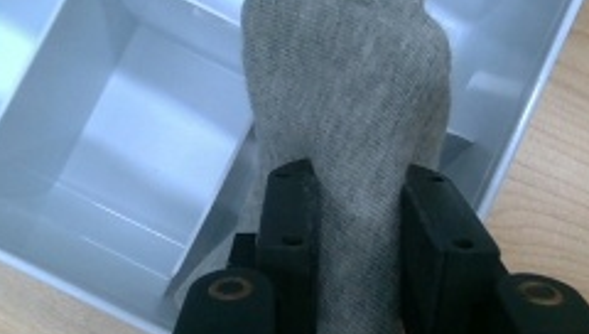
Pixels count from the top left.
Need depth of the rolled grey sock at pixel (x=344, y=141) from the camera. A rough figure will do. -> 9 centimeters.
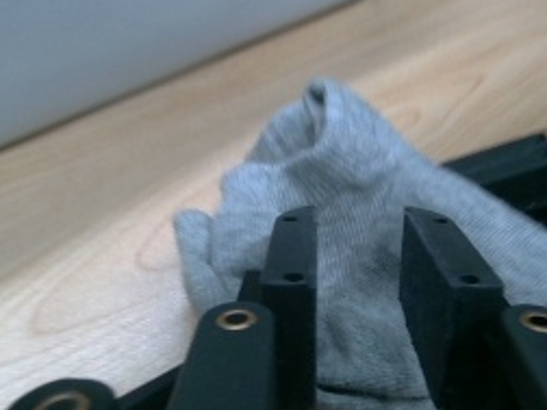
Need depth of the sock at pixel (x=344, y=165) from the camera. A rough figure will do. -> 10 centimeters.
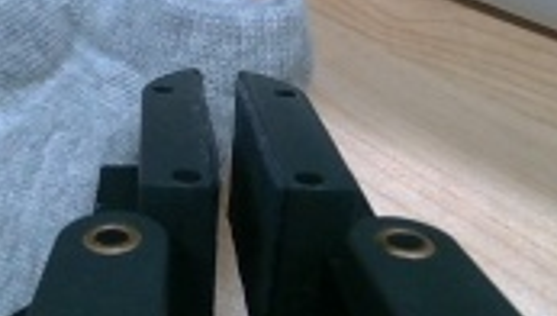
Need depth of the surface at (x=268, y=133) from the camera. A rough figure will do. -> 8 centimeters.
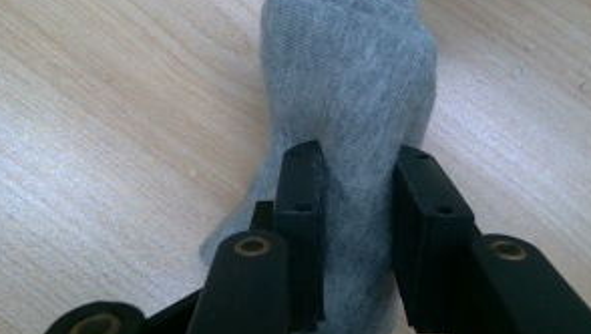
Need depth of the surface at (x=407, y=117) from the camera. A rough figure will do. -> 9 centimeters.
